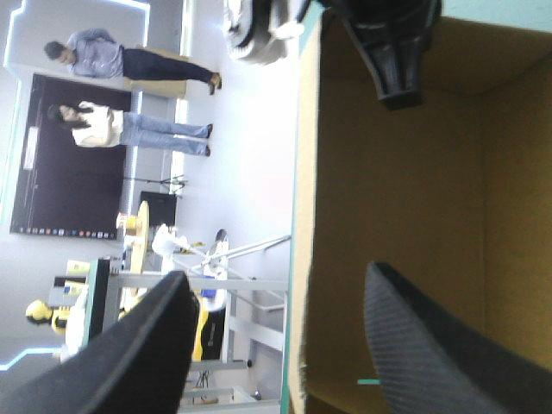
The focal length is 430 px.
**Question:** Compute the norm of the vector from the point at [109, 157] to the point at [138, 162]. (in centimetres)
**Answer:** Approximately 34.0 centimetres.

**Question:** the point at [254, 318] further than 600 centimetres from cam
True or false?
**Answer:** False.

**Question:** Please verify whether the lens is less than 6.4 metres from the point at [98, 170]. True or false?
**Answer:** True.

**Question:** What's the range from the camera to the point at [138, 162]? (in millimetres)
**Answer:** Approximately 5255 millimetres.

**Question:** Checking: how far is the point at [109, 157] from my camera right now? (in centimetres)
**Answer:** Approximately 508.8 centimetres.

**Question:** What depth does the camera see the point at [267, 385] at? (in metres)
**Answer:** Approximately 2.414 metres.

